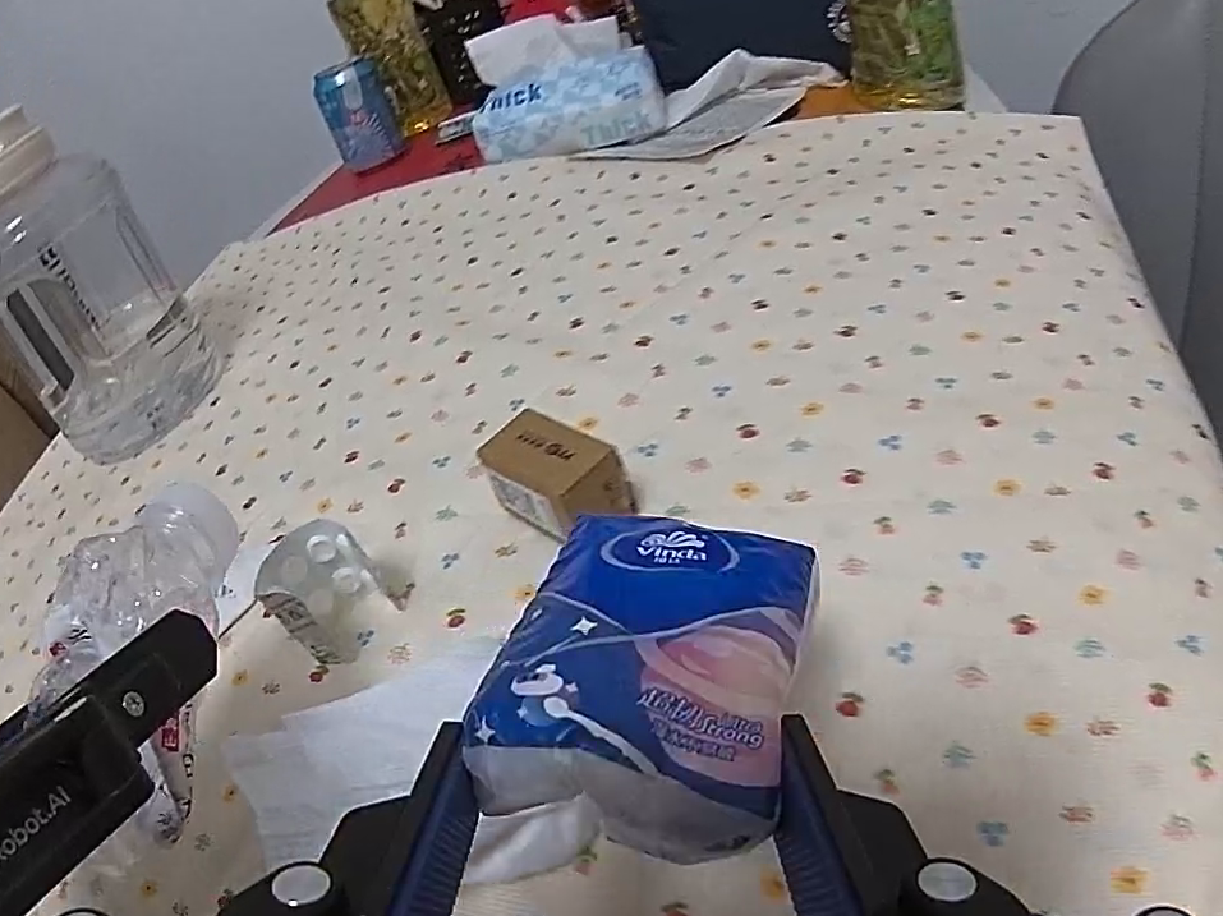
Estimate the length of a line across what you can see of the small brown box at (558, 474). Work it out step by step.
Actual span ~ 3.5 cm
Edge pixels: (534, 524), (580, 432)
Apparent span = sqrt((580 - 534)**2 + (524 - 432)**2) = 103 px
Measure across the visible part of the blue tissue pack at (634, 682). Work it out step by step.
Actual span ~ 4.7 cm
Edge pixels: (498, 659), (785, 709)
Apparent span = sqrt((785 - 498)**2 + (709 - 659)**2) = 291 px
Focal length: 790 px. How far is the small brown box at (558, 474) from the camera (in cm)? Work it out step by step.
Distance = focal length * actual span / apparent span = 790 * 3.5 / 103 = 26.8 cm
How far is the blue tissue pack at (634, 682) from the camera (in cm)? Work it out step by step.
Distance = focal length * actual span / apparent span = 790 * 4.7 / 291 = 12.8 cm
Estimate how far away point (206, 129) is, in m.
1.021
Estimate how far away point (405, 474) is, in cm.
32.4
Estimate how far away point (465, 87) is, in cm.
77.2
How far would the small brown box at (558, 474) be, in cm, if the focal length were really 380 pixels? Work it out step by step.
Distance = focal length * actual span / apparent span = 380 * 3.5 / 103 = 12.9 cm
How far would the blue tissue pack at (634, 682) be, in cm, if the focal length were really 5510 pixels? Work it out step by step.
Distance = focal length * actual span / apparent span = 5510 * 4.7 / 291 = 89.0 cm
